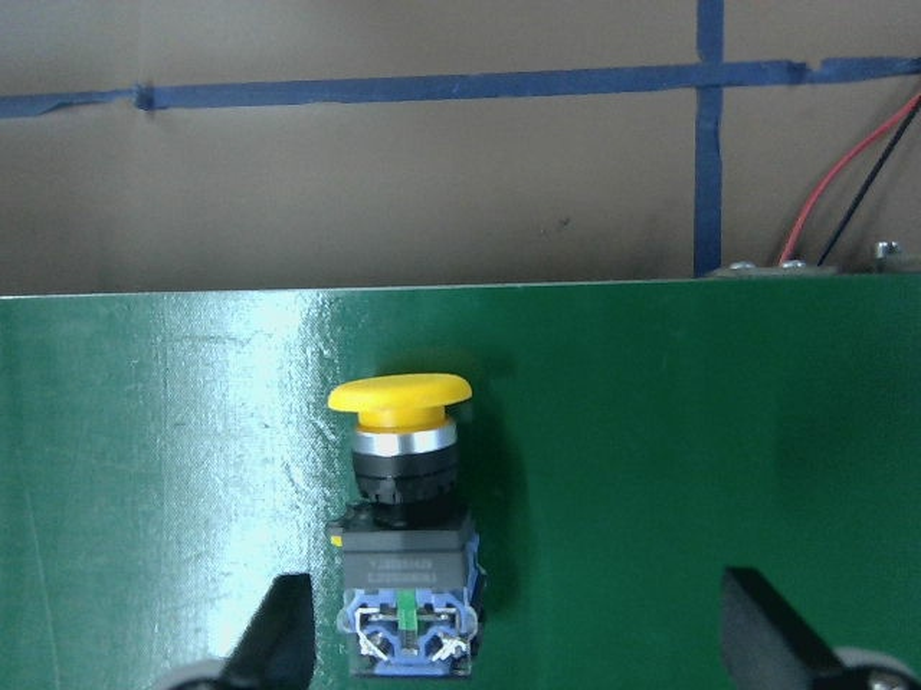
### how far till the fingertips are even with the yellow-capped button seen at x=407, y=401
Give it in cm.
roughly 2.1cm

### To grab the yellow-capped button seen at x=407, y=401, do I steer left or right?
left

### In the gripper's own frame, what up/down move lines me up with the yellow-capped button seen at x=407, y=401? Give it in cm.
up: 4.1cm

